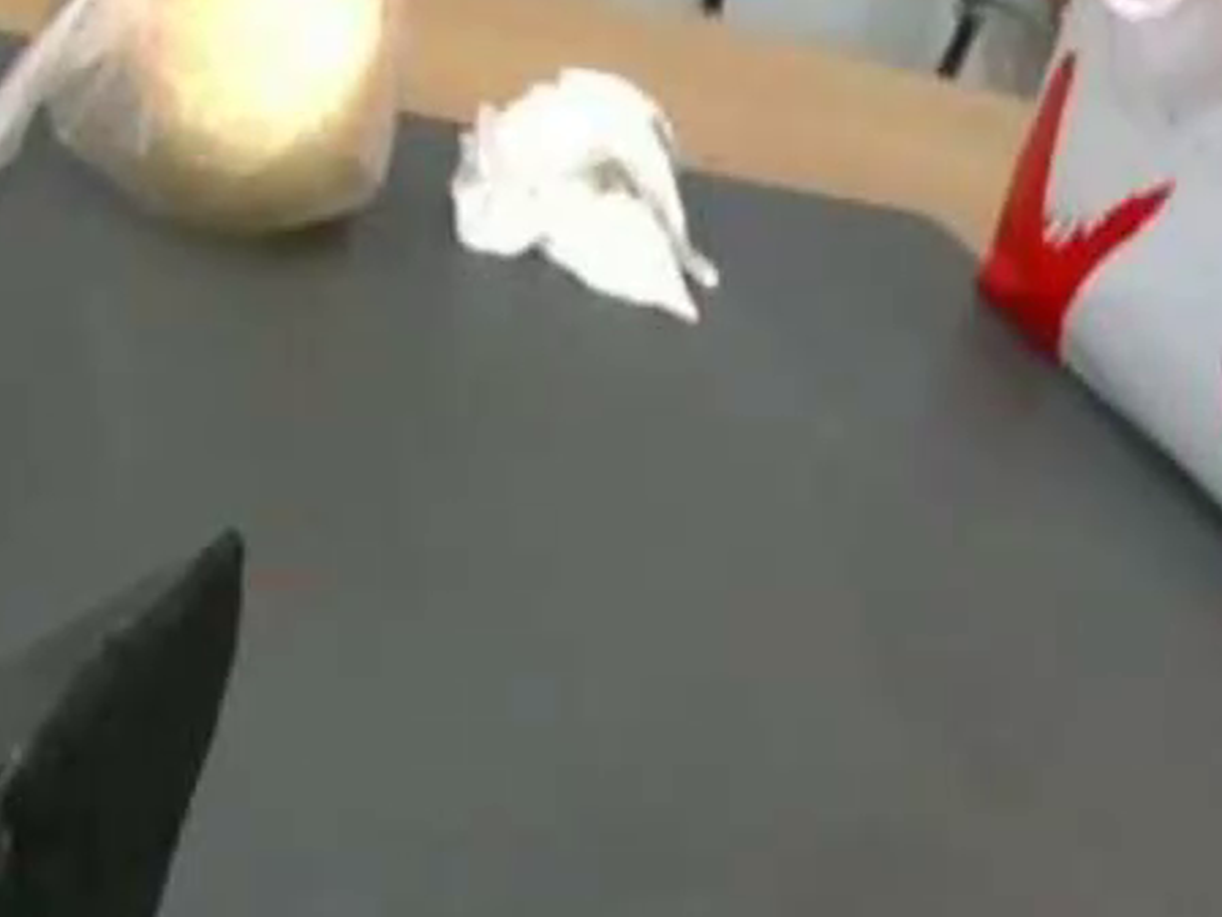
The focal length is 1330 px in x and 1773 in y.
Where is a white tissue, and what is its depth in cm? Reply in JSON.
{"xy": [564, 172], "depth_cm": 46.3}
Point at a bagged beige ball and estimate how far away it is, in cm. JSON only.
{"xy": [210, 58], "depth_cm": 37.3}
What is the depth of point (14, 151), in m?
0.368
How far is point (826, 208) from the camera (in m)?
0.594
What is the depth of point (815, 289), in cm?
51.0
